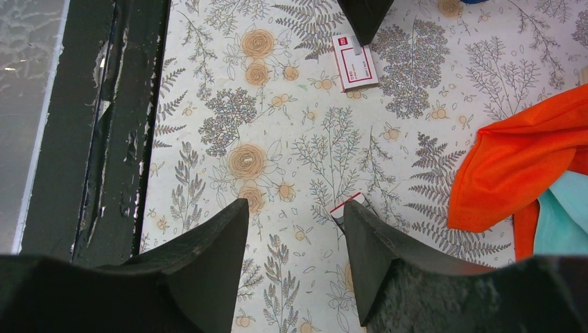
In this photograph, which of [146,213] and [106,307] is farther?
[146,213]

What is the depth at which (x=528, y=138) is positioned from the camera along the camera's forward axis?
284 millimetres

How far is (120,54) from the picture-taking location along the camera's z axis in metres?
0.363

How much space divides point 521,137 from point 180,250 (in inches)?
12.90

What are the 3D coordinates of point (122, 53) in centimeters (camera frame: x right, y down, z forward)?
(-21.3, -14.3, 36.3)

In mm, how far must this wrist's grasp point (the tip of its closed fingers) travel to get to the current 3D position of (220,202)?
189

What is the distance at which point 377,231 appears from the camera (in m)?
0.100

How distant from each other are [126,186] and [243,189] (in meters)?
0.129

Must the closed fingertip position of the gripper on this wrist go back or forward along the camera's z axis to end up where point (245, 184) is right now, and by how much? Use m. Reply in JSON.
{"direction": "forward", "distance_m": 0.174}

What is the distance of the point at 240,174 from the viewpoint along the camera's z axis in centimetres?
32.5

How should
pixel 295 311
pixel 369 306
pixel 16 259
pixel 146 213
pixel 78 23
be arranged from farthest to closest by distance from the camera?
pixel 78 23, pixel 146 213, pixel 295 311, pixel 369 306, pixel 16 259

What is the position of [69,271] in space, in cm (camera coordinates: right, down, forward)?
(-3.0, 1.3, 3.9)

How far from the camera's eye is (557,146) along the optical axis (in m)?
0.267

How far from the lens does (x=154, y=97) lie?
34.9cm

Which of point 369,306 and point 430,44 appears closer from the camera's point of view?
point 369,306

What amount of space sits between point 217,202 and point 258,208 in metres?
0.045

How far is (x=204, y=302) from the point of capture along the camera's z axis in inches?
3.25

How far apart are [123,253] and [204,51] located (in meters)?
0.245

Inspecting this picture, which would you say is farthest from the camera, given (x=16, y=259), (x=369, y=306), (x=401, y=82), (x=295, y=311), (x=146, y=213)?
(x=401, y=82)

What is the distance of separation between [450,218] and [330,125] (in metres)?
0.157

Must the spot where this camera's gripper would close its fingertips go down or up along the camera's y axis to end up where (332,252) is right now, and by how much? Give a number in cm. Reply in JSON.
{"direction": "down", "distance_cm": 6.5}

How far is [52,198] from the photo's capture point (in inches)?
12.66

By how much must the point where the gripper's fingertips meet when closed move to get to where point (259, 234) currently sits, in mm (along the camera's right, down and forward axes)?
(-38, 48, 162)

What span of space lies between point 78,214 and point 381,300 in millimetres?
347

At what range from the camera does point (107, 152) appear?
33.5cm

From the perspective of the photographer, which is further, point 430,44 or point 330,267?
point 430,44

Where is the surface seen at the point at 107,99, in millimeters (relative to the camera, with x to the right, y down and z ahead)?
(-222, -82, 348)
